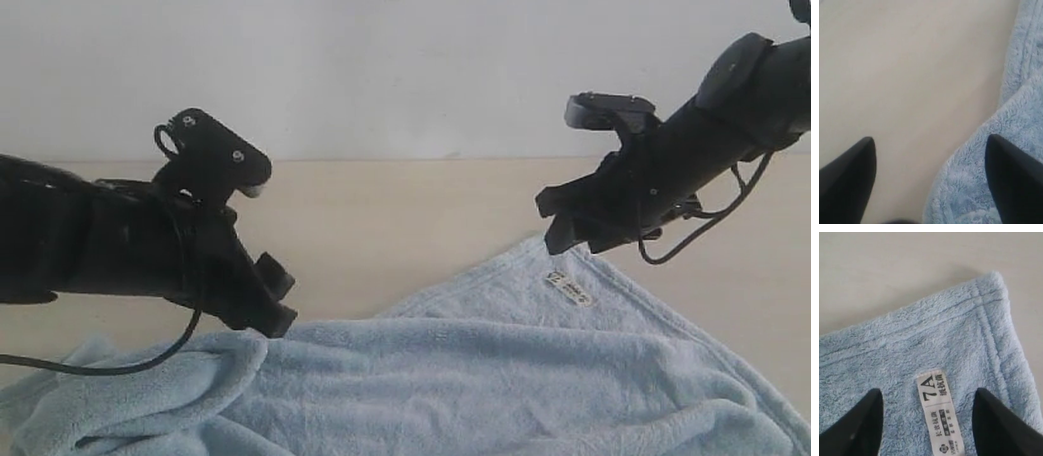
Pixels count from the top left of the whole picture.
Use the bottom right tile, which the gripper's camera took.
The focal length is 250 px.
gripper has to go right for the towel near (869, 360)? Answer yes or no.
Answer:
No
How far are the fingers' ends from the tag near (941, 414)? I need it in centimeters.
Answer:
4.2 cm
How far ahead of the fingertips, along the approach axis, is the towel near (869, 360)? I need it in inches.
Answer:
2.3 in
